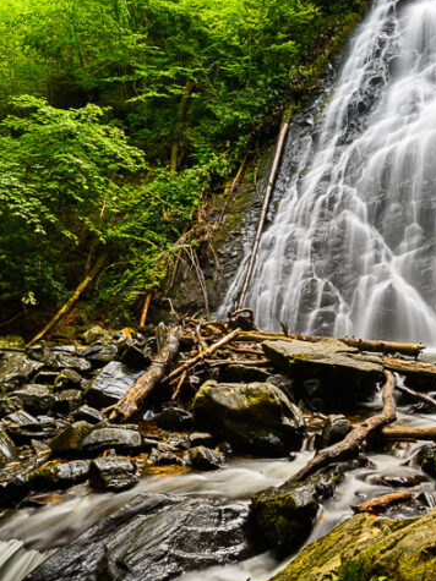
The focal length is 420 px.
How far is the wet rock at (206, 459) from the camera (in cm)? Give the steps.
Edge pixels: (188, 458), (225, 458)
Actual size: about 38.0 cm
Size in pixels = 225 - 188 = 37 px
Depth = focal length * actual size / size in pixels = 420 * 38.0 / 37 = 431.4 cm
